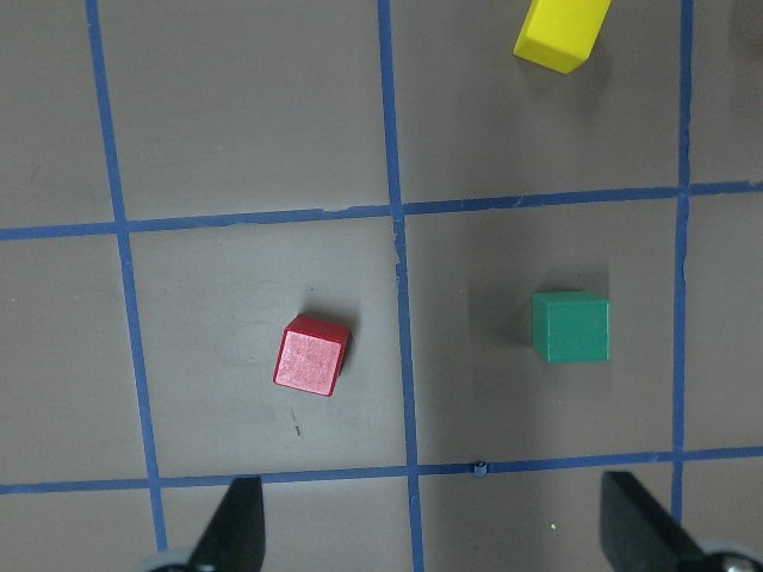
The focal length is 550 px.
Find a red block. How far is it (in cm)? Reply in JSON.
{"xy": [314, 344], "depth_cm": 44.3}
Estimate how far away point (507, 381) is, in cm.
49.6
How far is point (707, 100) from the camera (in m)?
0.46
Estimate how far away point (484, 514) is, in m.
0.52
